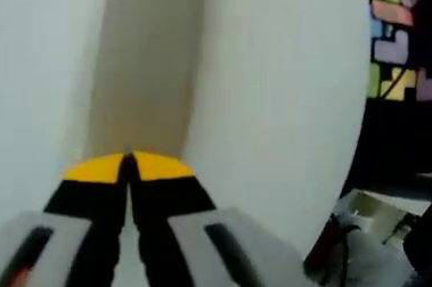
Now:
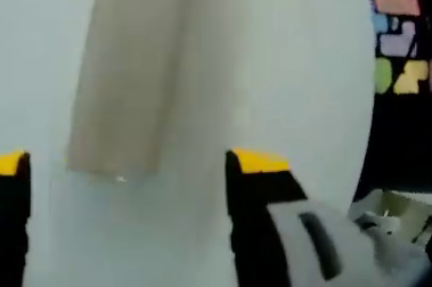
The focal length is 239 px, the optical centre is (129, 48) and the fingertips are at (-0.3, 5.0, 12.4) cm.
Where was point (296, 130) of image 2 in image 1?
[291, 132]
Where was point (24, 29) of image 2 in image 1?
[17, 17]
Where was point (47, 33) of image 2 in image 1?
[43, 24]
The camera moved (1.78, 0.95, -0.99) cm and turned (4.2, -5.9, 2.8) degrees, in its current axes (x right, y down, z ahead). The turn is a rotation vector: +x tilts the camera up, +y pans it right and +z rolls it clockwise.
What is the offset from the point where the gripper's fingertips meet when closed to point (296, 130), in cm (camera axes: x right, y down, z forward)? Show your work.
Same point in image 1: (291, 132)
Lens distortion: large, but it has little effect on this depth
Without the rotation = (291, 132) rotated by (-4.2, 5.9, -2.8) degrees = (340, 151)
Shift in x = 340 − 296 = 44 px
Pixels from centre = 340 − 129 = 211 px
Depth = (focal length × move right − pixels from centre × move ahead) / shift = (239 × 1.78 − 211 × (-0.99)) / 44 = (425.42 − (-208.89)) / 44 = 634.31 / 44 = 14.4 cm
Right of the camera ≈ 13.0 cm
Down from the camera ≈ 6.3 cm
From the fingertips = (right, down, depth) − fingertips = (13.0, 6.3, 14.4) − (-0.3, 5.0, 12.4) = (13.3, 1.3, 2.0) cm
If I closed now, would that point be between the fingertips? no
